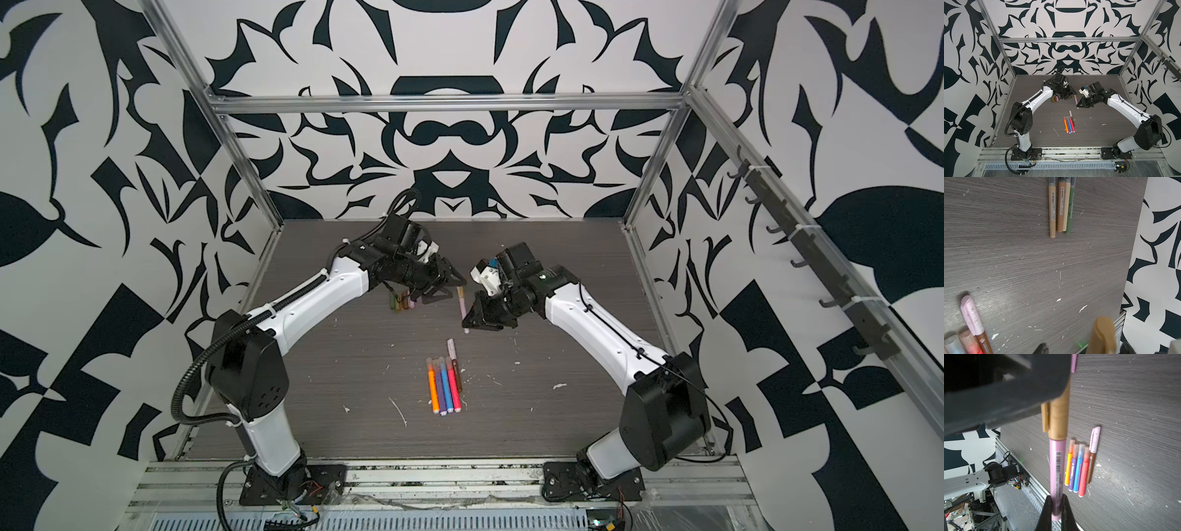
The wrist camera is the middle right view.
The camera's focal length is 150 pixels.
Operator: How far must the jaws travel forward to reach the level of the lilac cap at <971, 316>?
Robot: 9.0 centimeters
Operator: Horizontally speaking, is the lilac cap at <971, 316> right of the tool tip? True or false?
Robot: false
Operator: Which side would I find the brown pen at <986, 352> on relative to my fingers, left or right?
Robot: left
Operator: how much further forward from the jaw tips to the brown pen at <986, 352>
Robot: 9.1 centimeters
